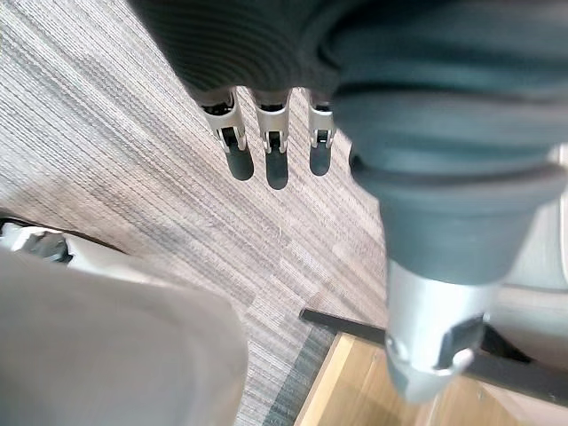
Check: the surface at (479,73) nearer than 1 centimeter to camera? True or false? Answer: False
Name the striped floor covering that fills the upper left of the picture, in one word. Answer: Carpet
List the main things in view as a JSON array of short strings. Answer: ["robotic hand", "carpet", "wooden surface", "black bar", "blurry grey object"]
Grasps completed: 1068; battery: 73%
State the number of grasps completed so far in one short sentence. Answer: 1068 grasps have been completed so far.
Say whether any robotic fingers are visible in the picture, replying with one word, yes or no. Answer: Yes
Estimate the distance that separates the point at (355,394) and the surface at (516,116). Measure in cm. Answer: 47.8
How far away from the viewer does the point at (355,394) sit? Measure in cm. Answer: 41.4
